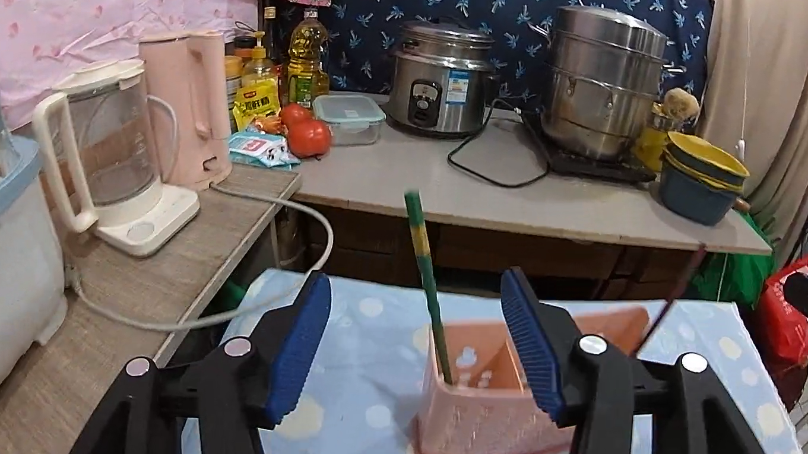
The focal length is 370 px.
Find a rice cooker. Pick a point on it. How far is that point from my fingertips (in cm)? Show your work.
Where the fingertips would meet: at (413, 273), depth ≈ 13.1 cm
Rice cooker: at (443, 79), depth ≈ 78.4 cm
Ahead = object depth - fingertip depth = 78.4 - 13.1 = 65.3 cm
Right of the fingertips ≈ 6.6 cm
Down from the fingertips ≈ -25.4 cm
Total distance = sqrt(ahead^2 + right^2 + down^2) = sqrt(65.3^2 + 6.6^2 + (-25.4)^2) = 70.4 cm
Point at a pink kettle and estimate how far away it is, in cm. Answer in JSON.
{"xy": [188, 108], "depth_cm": 44.5}
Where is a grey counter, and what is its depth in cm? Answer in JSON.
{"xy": [473, 203], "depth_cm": 61.6}
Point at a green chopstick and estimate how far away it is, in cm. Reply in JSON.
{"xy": [428, 286], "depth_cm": 21.6}
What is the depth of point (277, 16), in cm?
102.3
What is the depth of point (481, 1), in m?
0.952
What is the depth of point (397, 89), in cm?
84.3
